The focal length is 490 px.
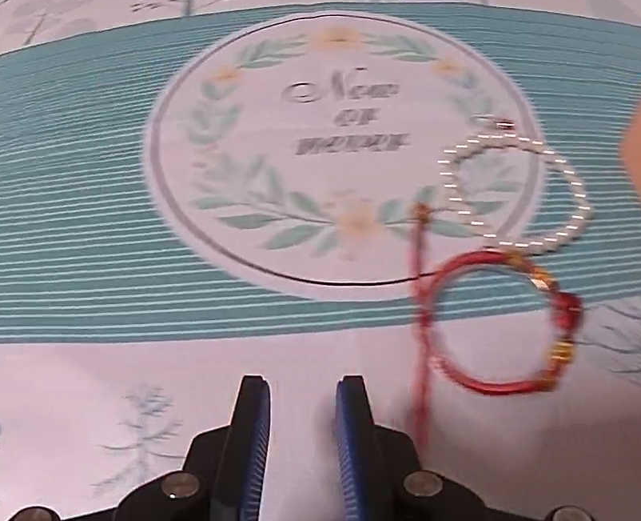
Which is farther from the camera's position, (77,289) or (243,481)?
(77,289)

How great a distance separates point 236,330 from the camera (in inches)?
7.16

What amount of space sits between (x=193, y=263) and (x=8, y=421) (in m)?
0.103

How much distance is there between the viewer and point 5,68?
28.3 cm

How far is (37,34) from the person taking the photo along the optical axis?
0.304m

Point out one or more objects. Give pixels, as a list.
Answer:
- white pearl bracelet [574, 190]
- red string bracelet [438, 338]

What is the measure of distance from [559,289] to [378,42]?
0.182m

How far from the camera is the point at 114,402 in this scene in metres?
0.166

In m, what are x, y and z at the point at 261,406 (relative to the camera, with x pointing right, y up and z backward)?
(-0.013, -0.033, -0.109)

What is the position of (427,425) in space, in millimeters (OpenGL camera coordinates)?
(38, -57, -162)

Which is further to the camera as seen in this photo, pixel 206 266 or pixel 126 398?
pixel 206 266

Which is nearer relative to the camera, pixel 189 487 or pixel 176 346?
pixel 189 487

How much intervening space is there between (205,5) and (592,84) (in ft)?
0.874

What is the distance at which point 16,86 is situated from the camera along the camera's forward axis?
0.270m

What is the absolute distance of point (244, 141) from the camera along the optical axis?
0.233 m

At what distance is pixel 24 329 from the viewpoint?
180mm

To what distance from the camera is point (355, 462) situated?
0.089m

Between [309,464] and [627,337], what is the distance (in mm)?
140
